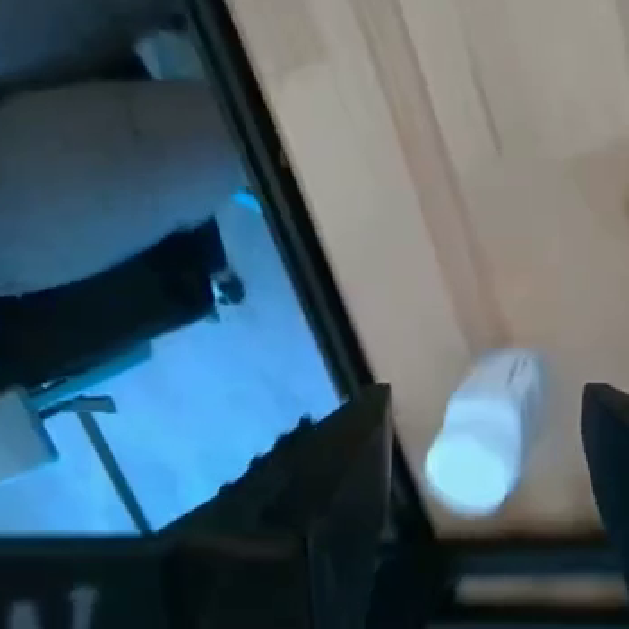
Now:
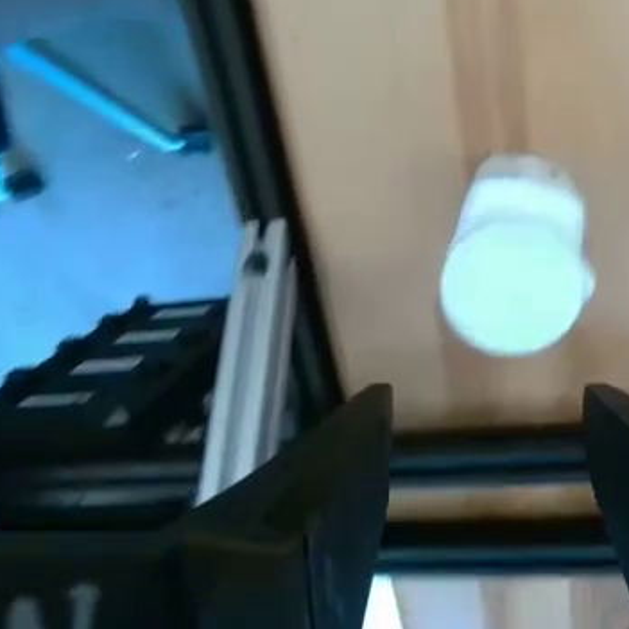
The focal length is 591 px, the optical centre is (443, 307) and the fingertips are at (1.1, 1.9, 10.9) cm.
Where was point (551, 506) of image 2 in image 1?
[581, 598]
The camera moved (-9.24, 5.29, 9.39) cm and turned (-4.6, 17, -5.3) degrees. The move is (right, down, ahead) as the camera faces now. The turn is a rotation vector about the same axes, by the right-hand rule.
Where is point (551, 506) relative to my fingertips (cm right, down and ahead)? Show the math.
In image 1: (581, 598)
Lens distortion: small
Without the rotation = (581, 598) rotated by (4.6, -17, 5.3) degrees = (378, 539)
Parallax in x = 378 - 551 = -173 px
Pixels from centre = 378 - 443 = -65 px
Depth = (focal length * move right - pixels from centre * move ahead) / parallax = (591 * (-9.24) - (-65) * 9.39) / (-173) = (-5460.84 - (-610.35)) / (-173) = -4850.49 / (-173) = 28.0 cm
Right of the camera = (x - centre x) * depth / focal length = (551 - 443) * 28.0 / 591 = 5.1 cm
Down from the camera = (y - centre y) * depth / focal length = (506 - 307) * 28.0 / 591 = 9.4 cm
Offset = (right, down, depth) - fingertips = (5.1, 9.4, 28.0) - (1.1, 1.9, 10.9) = (4.0, 7.5, 17.1) cm
Is that point where the fingertips would close? no
